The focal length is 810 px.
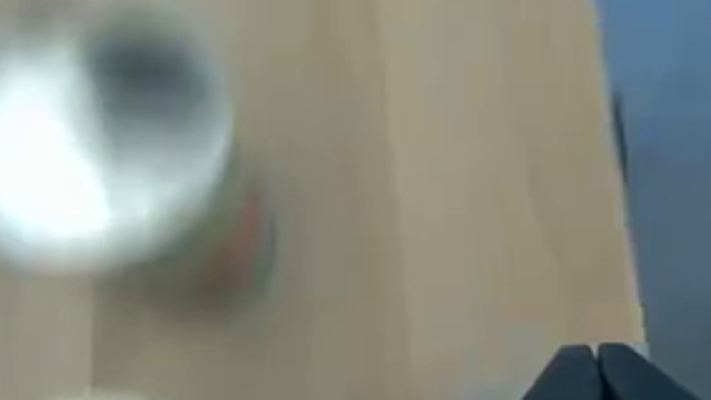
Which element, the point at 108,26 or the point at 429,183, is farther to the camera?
the point at 429,183

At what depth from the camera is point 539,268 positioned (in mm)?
295

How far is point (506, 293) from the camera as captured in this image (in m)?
0.292

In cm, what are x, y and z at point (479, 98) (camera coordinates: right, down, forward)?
(4.9, -4.0, 31.8)

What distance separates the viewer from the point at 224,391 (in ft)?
0.934

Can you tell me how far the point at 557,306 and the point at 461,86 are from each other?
0.311ft

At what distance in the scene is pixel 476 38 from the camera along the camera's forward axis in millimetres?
327

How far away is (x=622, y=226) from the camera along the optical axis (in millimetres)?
301

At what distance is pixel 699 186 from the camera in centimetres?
132.1

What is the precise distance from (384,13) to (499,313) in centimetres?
12.9

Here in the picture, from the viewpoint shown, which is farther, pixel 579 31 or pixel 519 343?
pixel 579 31

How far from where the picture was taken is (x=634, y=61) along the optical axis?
1.402m

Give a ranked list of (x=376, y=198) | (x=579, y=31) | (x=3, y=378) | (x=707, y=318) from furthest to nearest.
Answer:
(x=707, y=318) > (x=3, y=378) > (x=579, y=31) > (x=376, y=198)

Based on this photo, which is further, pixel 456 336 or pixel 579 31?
pixel 579 31

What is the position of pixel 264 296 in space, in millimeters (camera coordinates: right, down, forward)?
(-31, 34, 294)

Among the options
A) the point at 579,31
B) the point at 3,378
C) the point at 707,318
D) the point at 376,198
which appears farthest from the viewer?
the point at 707,318

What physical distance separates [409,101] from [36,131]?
0.143 metres

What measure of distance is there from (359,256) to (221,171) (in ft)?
0.322

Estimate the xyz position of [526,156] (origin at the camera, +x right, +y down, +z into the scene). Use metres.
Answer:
(0.067, -0.017, 0.310)

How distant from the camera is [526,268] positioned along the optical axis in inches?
11.64

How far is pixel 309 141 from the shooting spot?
0.314 metres

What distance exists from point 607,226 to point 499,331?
0.060 metres
